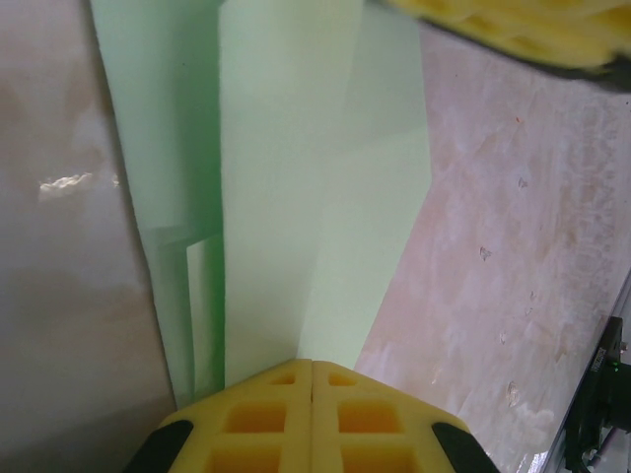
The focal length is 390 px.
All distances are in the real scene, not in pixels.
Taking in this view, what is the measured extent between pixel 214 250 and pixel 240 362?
2.5 cm

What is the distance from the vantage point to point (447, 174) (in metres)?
0.14

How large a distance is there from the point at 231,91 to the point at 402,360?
10.0 cm

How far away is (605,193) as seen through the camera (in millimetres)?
351

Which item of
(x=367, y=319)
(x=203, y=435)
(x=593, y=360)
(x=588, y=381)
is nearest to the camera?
(x=203, y=435)

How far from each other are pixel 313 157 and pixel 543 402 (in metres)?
0.27

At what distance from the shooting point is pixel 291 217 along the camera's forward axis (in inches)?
3.52

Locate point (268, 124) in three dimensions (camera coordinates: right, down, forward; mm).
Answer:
(-9, -25, 83)

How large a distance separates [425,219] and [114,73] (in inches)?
4.02

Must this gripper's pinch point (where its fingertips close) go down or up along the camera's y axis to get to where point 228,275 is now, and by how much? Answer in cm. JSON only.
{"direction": "up", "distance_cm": 2.7}

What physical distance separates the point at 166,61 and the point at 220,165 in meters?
0.02

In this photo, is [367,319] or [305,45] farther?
[367,319]

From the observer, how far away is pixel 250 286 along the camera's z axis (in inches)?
3.29

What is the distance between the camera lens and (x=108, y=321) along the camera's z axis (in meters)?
0.06

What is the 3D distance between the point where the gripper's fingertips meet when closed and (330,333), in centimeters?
1.4

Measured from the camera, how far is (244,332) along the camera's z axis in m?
0.08

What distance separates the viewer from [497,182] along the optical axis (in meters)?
0.17

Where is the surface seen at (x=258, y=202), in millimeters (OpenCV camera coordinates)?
(-11, -8, 83)

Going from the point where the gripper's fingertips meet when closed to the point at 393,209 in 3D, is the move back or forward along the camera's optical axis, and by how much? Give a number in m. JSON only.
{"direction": "forward", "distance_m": 0.024}

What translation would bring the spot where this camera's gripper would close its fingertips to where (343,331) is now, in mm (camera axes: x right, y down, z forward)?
(9, -9, 13)

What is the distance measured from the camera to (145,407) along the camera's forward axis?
7.0cm

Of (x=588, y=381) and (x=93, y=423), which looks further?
(x=588, y=381)

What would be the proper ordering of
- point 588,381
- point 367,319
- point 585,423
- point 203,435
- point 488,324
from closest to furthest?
point 203,435, point 367,319, point 488,324, point 585,423, point 588,381

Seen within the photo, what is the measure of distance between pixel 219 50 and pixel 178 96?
0.01 meters

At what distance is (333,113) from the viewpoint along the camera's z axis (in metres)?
0.10

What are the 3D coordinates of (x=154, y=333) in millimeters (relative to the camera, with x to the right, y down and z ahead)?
(-28, 17, 70)

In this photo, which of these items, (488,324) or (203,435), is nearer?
(203,435)
